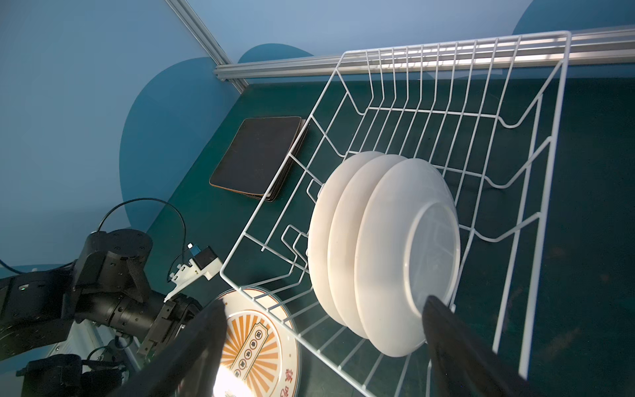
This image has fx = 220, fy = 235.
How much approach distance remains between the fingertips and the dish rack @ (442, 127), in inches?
Estimated 13.2 in.

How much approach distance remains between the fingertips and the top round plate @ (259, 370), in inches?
Estimated 4.8 in.

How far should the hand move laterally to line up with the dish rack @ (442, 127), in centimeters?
Estimate: 22.6 cm to the right.

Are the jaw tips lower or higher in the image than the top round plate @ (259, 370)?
In the image, the jaw tips appear higher than the top round plate @ (259, 370).

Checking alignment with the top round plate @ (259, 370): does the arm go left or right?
Left, that's it.

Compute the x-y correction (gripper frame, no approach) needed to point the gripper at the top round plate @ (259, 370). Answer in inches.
It's 3.5 in to the left and 12.1 in down in the gripper's frame.

